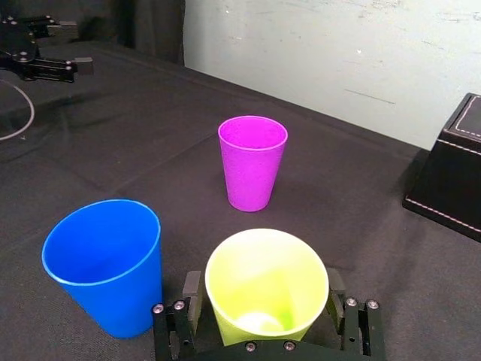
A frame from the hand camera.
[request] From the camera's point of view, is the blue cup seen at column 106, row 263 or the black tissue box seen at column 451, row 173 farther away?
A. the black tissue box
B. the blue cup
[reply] A. the black tissue box
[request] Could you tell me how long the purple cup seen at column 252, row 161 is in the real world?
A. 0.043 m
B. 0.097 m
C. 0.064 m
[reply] B. 0.097 m
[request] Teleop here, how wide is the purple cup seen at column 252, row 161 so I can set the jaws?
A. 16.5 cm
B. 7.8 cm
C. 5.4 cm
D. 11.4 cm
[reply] C. 5.4 cm
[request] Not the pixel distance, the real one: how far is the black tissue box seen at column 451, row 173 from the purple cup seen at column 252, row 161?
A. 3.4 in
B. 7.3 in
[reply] B. 7.3 in
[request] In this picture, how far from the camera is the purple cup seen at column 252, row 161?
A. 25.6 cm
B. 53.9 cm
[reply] A. 25.6 cm
